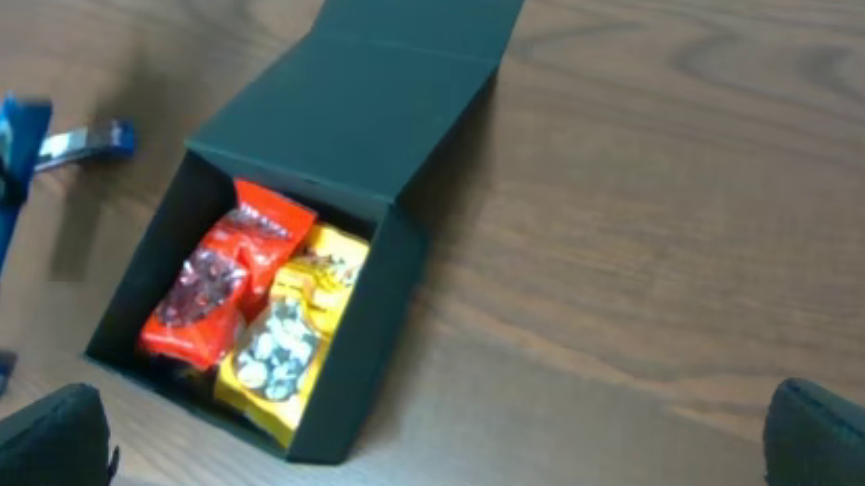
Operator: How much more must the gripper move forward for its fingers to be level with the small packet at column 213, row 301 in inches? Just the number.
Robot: 13.7
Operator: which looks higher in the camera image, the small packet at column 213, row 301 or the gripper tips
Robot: the small packet at column 213, row 301
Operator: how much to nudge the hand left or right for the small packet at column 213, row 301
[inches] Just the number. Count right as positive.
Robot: -6.3
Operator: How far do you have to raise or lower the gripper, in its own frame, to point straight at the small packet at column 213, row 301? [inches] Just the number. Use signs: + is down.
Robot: 8.5
